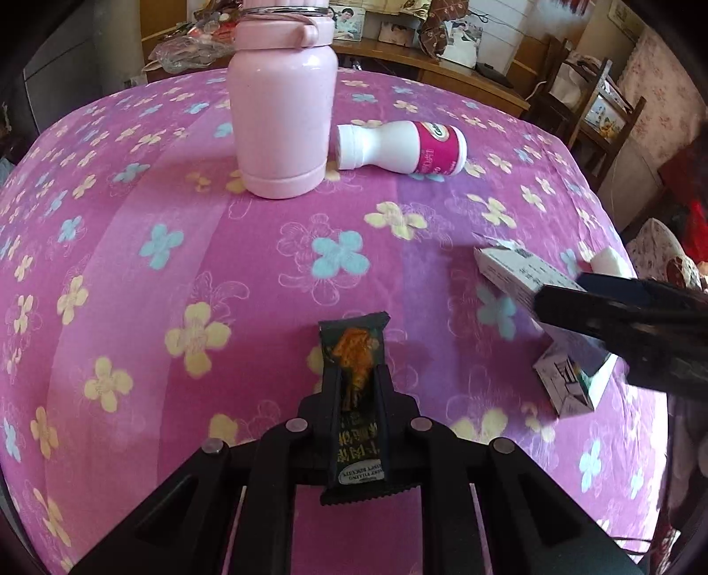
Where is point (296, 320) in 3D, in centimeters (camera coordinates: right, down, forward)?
(-3.1, 0.9, 14.5)

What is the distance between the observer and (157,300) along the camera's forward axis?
5.34 inches

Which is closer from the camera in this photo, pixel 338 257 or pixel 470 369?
pixel 470 369

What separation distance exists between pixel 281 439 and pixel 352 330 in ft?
0.22

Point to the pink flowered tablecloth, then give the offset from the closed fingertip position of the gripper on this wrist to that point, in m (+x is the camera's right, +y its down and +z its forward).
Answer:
(133,266), offset (-0.153, -0.061, 0.012)

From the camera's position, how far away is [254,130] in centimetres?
13.2

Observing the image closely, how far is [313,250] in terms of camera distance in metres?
0.17

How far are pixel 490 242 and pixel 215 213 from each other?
215mm

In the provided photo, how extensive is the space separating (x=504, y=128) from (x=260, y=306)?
50.5cm

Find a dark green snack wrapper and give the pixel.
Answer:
(354, 341)

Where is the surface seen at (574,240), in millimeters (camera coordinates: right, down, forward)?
(261, -75, 236)

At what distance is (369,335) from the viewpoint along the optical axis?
126 millimetres

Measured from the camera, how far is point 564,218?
0.25m

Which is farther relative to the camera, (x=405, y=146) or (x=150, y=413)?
(x=405, y=146)

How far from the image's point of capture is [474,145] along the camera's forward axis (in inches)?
11.24

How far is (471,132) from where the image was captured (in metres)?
0.31

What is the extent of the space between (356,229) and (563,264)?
21.0 centimetres

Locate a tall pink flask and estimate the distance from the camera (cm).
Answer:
(283, 111), 12.3 cm

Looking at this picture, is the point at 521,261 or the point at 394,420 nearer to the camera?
the point at 394,420

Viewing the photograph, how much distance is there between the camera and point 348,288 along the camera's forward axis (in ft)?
0.52
